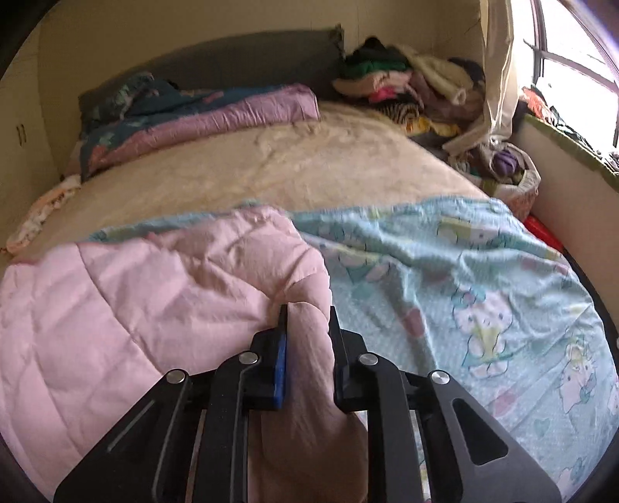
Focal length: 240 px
[request] Pixel <299, 103> is how far from the camera?
A) 1760mm
B) 829mm
C) 391mm
D) 3736mm
[reply] B) 829mm
[request] Estimate the distance between the camera and pixel <296, 109>.
A) 1161mm
B) 827mm
[reply] B) 827mm
[request] Please report how much more distance separates the camera from pixel <295, 104> than from pixel <230, 192>.
A) 906mm
B) 415mm
[reply] B) 415mm
[request] Pixel <462, 338> is how far from the camera?
A) 60mm
B) 308mm
C) 179mm
D) 104mm
[reply] C) 179mm
